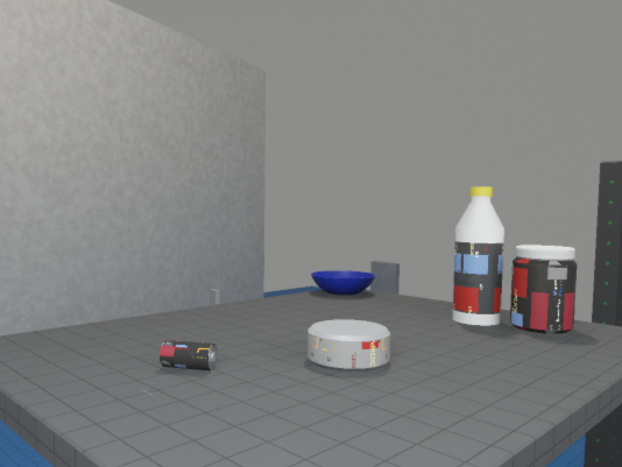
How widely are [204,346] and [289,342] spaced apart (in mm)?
143

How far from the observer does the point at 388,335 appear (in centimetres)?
54.7

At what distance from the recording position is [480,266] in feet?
2.465

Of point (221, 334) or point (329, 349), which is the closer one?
point (329, 349)

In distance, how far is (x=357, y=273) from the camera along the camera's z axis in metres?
1.063

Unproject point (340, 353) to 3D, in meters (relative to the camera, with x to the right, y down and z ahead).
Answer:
(0.029, 0.116, 0.525)

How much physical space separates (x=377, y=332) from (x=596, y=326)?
392 mm

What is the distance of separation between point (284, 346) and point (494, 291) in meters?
0.316

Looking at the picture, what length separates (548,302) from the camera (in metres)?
0.703

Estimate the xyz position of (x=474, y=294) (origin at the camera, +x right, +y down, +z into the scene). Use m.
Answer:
(0.224, 0.084, 0.755)

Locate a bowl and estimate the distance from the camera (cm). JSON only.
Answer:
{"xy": [343, 284], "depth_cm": 96.2}

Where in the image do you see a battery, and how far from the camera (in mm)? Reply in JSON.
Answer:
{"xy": [188, 355], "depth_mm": 513}

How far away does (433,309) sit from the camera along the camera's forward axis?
2.852 feet

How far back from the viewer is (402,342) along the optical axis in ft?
2.120

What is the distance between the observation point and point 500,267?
2.494 ft

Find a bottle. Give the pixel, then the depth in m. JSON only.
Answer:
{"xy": [479, 262], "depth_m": 0.751}

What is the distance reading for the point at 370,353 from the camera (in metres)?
0.528

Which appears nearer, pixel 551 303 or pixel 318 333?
pixel 318 333

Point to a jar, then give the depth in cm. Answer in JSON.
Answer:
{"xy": [543, 289], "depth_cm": 70.4}

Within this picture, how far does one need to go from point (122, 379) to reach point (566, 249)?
553mm
